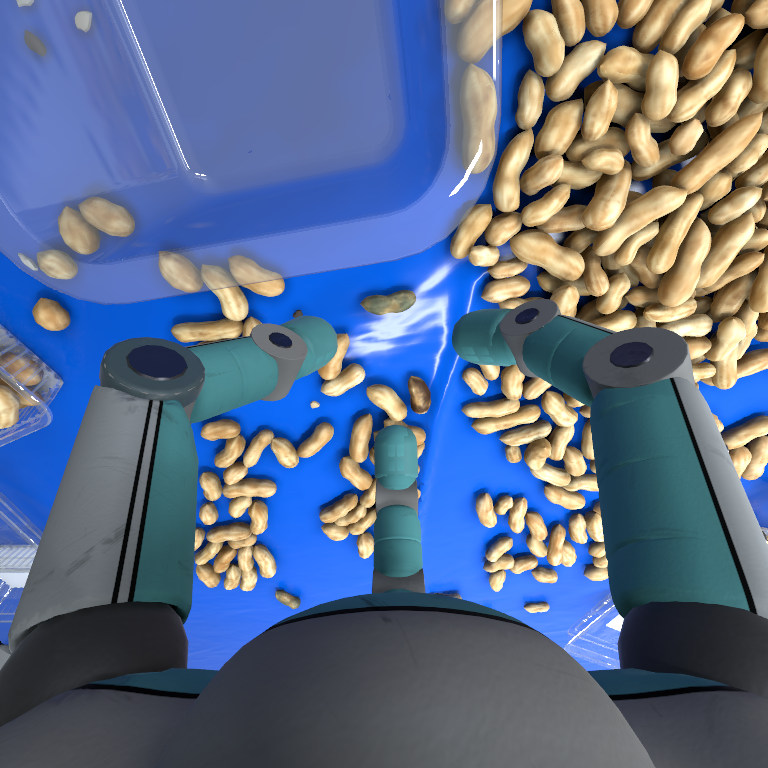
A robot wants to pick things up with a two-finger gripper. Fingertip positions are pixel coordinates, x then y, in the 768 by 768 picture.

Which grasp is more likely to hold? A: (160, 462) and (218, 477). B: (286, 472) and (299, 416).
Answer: B

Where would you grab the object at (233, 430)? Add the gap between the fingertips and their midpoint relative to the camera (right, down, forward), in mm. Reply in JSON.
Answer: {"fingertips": [[259, 421], [300, 464]], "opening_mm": 59, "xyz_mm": [-94, 54, 334]}

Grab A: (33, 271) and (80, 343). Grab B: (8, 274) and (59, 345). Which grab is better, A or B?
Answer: A

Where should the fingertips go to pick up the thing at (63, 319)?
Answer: [[16, 299], [100, 319]]

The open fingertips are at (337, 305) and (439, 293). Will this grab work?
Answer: Yes

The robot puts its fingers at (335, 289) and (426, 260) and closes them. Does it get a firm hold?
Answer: No

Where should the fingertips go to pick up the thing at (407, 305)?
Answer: [[383, 275], [392, 323]]

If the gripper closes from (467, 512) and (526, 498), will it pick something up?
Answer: No

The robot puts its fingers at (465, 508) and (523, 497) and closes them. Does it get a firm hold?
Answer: No

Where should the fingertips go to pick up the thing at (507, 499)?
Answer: [[467, 526], [516, 478]]

